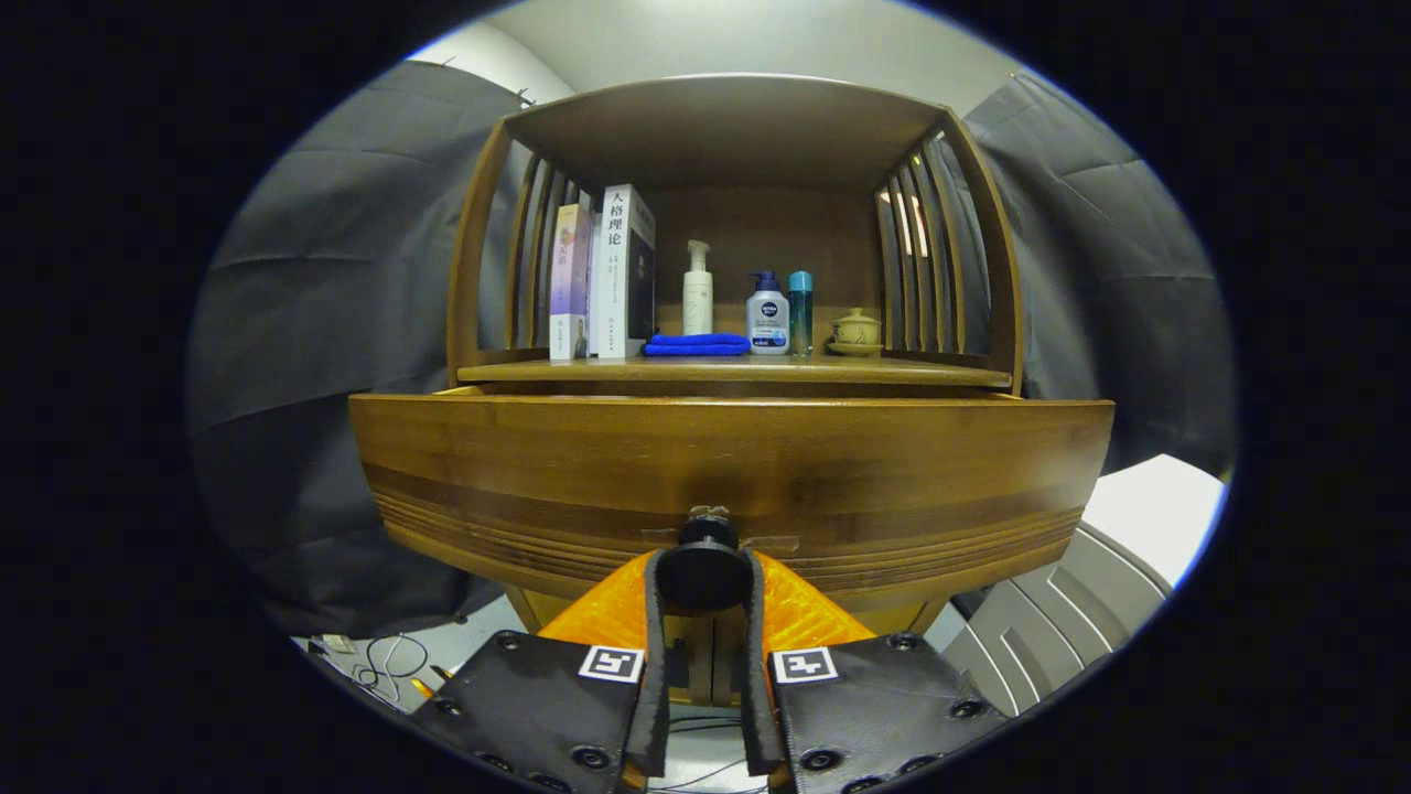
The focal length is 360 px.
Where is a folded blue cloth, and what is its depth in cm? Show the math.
Location: (696, 349)
Edge pixels: (645, 345), (750, 345)
Size in the image = 750 - 645 = 105 px
Physical size ≈ 13.7 cm
Distance from the camera = focal length · physical size / size in the image = 360 · 13.7 / 105 = 47.0 cm
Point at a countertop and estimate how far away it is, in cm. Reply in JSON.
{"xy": [881, 374], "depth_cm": 26.7}
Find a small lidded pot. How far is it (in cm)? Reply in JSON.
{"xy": [854, 329], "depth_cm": 50.9}
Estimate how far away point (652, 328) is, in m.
0.560
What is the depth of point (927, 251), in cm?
38.4
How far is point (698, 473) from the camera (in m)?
0.159
